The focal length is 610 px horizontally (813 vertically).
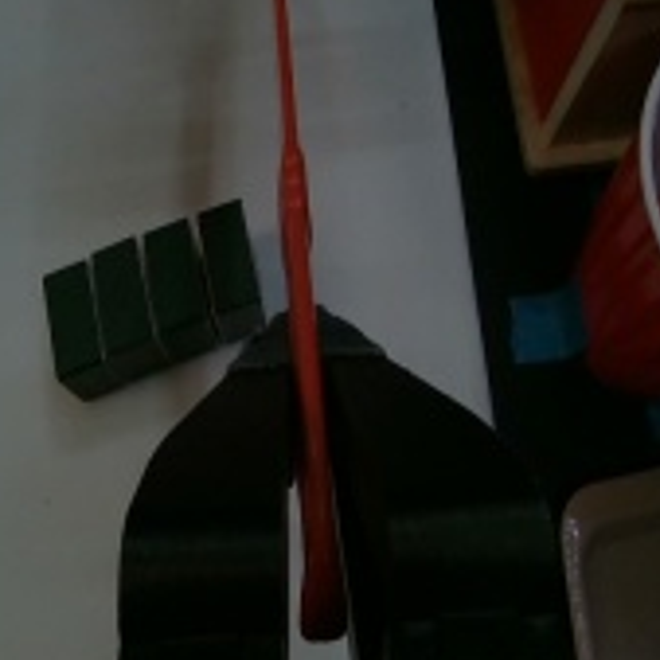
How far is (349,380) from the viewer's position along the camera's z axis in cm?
10.3

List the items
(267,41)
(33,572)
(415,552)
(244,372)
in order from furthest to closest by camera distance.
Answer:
(267,41) → (33,572) → (244,372) → (415,552)

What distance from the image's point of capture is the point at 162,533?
2.86 inches

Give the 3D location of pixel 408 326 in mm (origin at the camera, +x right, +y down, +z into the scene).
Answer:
(33, -2, 270)

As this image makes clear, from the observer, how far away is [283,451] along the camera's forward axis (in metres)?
0.087

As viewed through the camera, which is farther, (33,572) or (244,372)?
(33,572)

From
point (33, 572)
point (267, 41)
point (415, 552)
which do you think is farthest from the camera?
point (267, 41)

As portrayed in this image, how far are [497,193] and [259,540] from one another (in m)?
0.240

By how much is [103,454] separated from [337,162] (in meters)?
0.145

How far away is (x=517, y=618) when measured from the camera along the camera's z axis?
76mm

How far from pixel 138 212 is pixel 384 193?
11.7 centimetres

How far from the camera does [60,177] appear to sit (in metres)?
0.286

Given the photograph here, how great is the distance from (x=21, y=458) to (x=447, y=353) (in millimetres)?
187

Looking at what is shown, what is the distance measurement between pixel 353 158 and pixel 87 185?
129 millimetres

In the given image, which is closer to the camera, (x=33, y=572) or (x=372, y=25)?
(x=33, y=572)

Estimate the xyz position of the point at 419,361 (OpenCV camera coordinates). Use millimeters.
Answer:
(38, 10, 266)

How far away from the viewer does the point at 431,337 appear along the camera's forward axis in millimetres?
269

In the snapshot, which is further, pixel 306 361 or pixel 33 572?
pixel 33 572

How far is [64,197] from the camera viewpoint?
28.4 centimetres

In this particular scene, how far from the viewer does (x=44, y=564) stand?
0.811 ft

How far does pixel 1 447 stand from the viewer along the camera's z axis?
257 millimetres

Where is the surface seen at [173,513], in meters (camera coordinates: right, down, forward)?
(-0.019, 0.017, 0.075)

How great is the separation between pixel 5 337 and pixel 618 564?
0.877 feet
